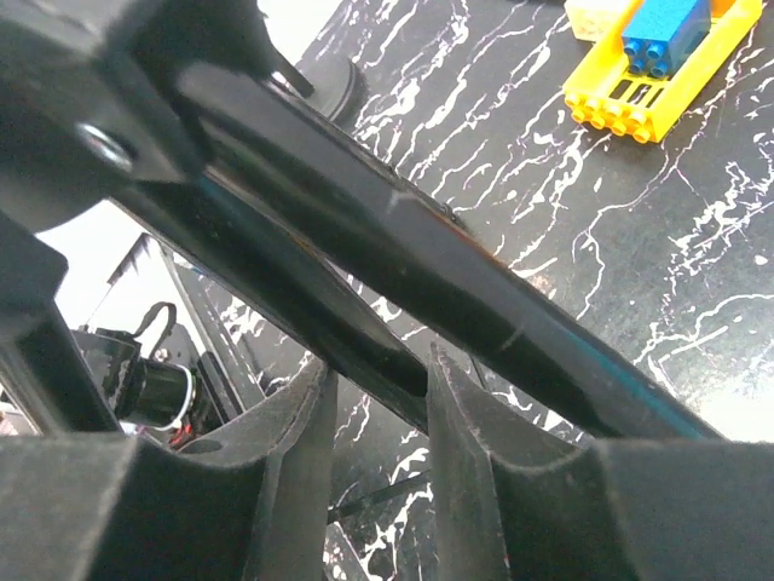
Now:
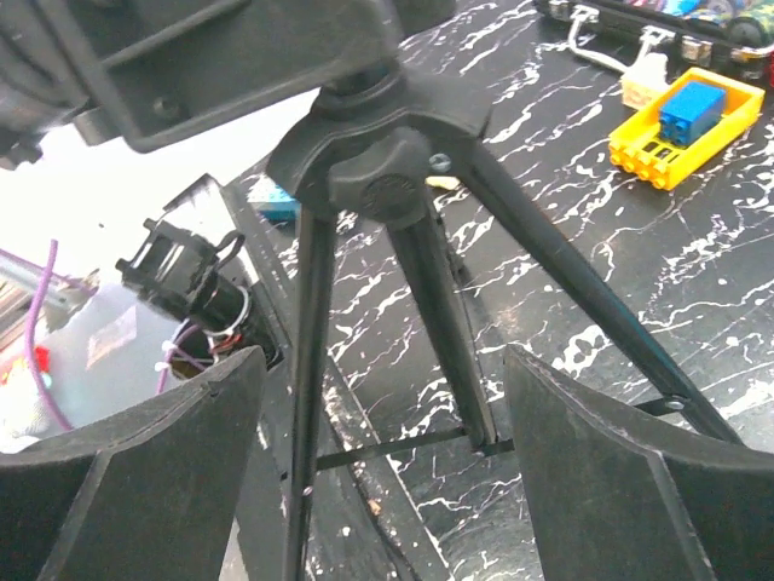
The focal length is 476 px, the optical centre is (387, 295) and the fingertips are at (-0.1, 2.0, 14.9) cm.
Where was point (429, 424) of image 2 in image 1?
[408, 520]
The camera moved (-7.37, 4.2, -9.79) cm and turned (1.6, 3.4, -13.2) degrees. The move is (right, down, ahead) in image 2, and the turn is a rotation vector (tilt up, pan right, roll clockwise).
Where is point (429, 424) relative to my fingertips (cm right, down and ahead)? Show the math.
In image 1: (408, 520)
Lens distortion: small
With the camera's turn undone = (408, 520) rotated by (-1.6, -3.4, 13.2) degrees = (326, 533)
Disparity in y = 533 - 424 = 109 px
Pixels from centre = 533 - 295 = 238 px
Depth = (focal length * move down - pixels from centre * move ahead) / disparity = (476 * 4.2 - 238 * (-9.79)) / 109 = (1999.2 - (-2330.02)) / 109 = 4329.22 / 109 = 39.7 cm
Right of the camera = (x - centre x) * depth / focal length = (429 - 387) * 39.7 / 476 = 3.5 cm
Down from the camera = (y - centre y) * depth / focal length = (424 - 295) * 39.7 / 476 = 10.8 cm
Offset = (right, down, depth) - fingertips = (3.5, 10.8, 39.7) - (-0.1, 2.0, 14.9) = (3.6, 8.8, 24.8) cm
Is that point where the fingertips would close? no
